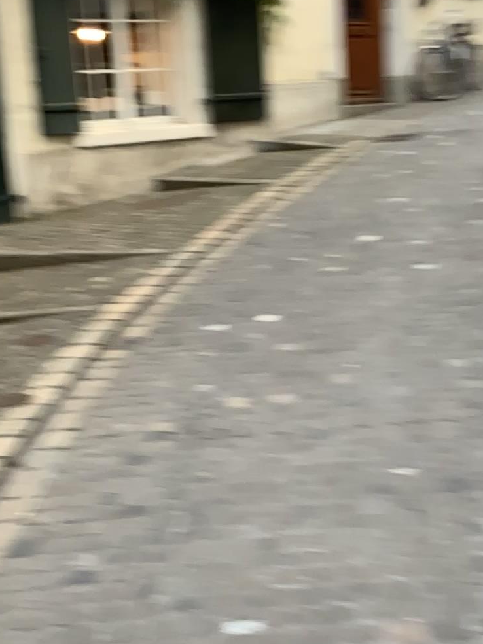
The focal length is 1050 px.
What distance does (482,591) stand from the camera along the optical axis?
2.60 metres

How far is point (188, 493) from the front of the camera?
3384mm

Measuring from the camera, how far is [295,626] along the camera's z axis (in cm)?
253

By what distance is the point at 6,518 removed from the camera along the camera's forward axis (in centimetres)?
331

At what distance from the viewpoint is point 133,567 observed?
2919 mm

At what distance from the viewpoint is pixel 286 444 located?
371 cm

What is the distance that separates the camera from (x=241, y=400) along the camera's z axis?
421 centimetres

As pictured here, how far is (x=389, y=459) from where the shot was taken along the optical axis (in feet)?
11.4
